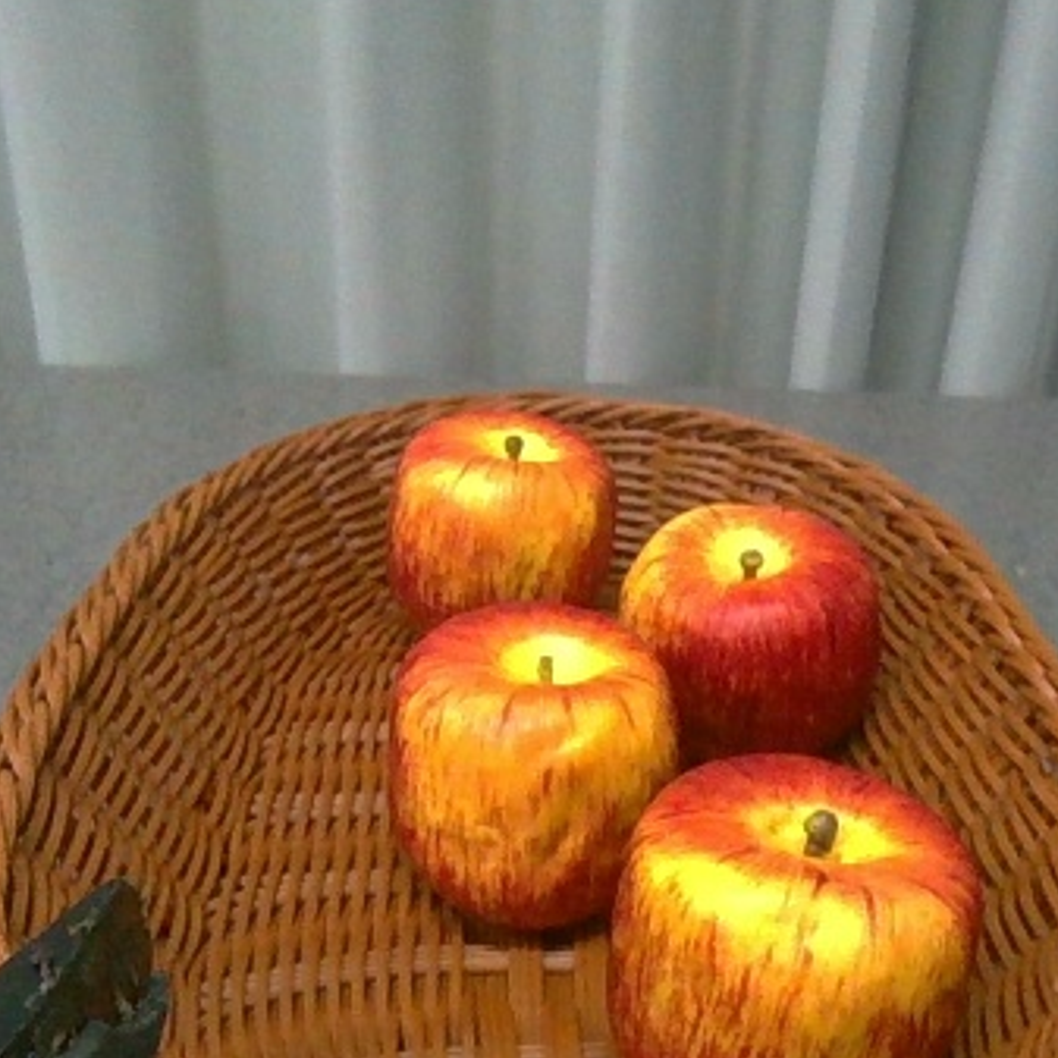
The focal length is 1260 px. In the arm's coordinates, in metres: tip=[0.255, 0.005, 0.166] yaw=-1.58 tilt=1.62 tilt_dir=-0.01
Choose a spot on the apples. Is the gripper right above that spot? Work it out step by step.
Apples: at (792, 943)
Where the gripper would land: below the picture
Offset right in the picture ≈ 0.032 m
Offset up in the picture ≈ 0.074 m
Picture right, in the arm's axes = (cos(yaw), sin(yaw)) = (cos(-1.58), sin(-1.58)) = (-0.009, -1.000)
Picture up, in the arm's axes = (-sin(yaw), cos(yaw)) = (1.000, -0.009)
Move = offset right × picture right + offset up × picture up = 0.032 × (-0.009, -1.000) + 0.074 × (1.000, -0.009) = (0.074, -0.033) m
Goal = tip + move = (0.255, 0.005) + (0.074, -0.033) = (0.329, -0.028) m
Length of the move = √(0.074² + (-0.033)²) = 0.081 m
Lined up (within 0.02 m)? 0.081 ≥ 0.02, so no
